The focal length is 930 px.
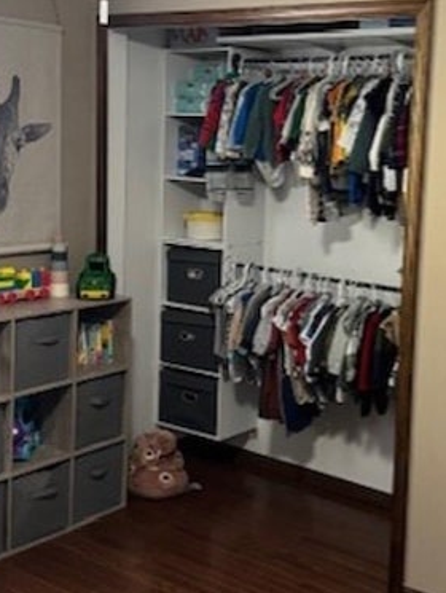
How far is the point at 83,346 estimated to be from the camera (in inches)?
159

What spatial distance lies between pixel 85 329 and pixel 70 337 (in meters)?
0.19

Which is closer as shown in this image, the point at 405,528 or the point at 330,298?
the point at 405,528

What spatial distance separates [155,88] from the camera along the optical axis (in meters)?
4.40

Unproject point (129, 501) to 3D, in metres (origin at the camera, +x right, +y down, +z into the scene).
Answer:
(-0.42, 0.92, 4.31)

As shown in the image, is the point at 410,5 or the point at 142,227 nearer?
the point at 410,5

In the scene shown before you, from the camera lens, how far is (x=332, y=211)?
13.3 feet

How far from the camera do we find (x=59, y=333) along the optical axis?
150 inches

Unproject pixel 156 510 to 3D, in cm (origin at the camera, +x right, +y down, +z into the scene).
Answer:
(-29, 94, 421)

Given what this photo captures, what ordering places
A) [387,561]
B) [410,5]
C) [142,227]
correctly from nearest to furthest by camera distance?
[410,5] < [387,561] < [142,227]

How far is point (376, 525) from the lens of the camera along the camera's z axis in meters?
4.15

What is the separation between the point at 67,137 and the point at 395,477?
2026mm

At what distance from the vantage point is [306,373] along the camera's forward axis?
13.2 feet

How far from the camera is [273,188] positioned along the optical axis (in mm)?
4465

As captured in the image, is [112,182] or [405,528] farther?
[112,182]

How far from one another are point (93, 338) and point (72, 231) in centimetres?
52

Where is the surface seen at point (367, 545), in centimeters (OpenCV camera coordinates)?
(60, 103, 392)

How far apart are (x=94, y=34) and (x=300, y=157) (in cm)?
111

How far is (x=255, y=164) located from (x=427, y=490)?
1719 mm

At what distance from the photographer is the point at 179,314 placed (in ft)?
14.9

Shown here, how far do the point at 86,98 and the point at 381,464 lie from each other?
2.14 m

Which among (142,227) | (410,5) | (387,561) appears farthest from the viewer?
(142,227)

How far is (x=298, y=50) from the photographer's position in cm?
425
